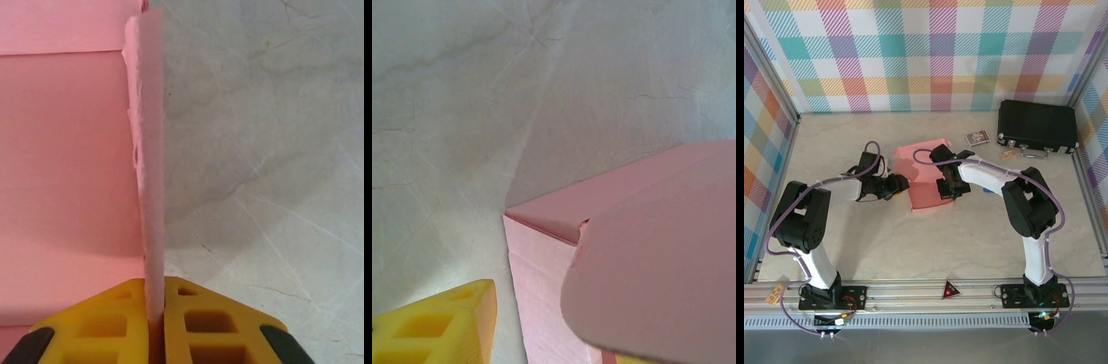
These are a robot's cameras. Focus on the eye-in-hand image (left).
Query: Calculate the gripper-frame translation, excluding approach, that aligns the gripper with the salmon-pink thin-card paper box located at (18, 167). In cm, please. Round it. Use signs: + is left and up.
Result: 5, 3
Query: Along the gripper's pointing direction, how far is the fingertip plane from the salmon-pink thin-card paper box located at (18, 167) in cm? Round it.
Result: 2
